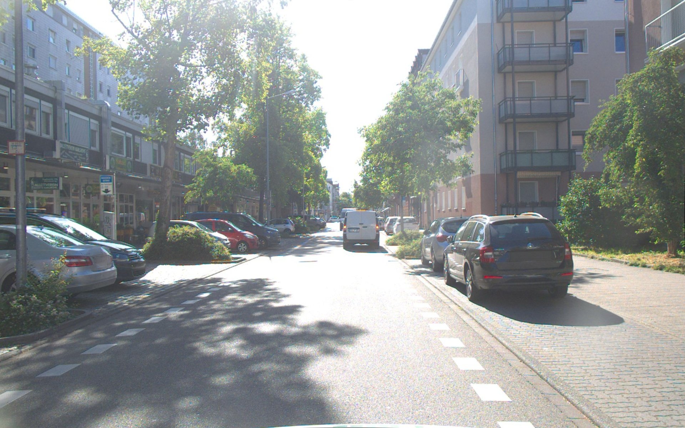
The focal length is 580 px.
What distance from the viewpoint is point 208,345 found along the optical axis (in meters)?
7.16

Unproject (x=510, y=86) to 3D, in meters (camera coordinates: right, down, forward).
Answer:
(9.49, -6.87, 33.61)

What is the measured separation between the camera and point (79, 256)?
10.5 m

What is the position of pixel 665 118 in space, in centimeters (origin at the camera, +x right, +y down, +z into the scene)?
(832, -229, 1510)

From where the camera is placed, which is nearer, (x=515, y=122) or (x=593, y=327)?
(x=593, y=327)

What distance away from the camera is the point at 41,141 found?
25.5 m

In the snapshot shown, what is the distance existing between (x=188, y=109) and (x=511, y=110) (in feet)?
60.6

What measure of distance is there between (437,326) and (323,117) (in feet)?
164

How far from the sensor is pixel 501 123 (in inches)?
1321

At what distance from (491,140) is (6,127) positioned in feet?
80.2

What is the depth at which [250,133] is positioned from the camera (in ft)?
148

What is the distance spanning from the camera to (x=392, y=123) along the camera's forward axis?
22201 mm

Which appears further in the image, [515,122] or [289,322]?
[515,122]

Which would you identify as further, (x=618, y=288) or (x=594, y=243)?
(x=594, y=243)

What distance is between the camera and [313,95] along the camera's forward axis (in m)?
55.4

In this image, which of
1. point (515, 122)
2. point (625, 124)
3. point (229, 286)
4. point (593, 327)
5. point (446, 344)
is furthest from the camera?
point (515, 122)

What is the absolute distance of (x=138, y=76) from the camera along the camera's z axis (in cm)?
2117

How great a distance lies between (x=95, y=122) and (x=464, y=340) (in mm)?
28730

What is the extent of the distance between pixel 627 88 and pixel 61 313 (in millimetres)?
14513

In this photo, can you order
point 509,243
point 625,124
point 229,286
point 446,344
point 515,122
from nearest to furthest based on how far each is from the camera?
1. point 446,344
2. point 509,243
3. point 229,286
4. point 625,124
5. point 515,122

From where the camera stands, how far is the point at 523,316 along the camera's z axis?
865 cm

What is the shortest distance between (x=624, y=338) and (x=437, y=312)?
2981 millimetres

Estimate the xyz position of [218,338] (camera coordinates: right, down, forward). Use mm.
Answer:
(-1683, 1591, 7502)
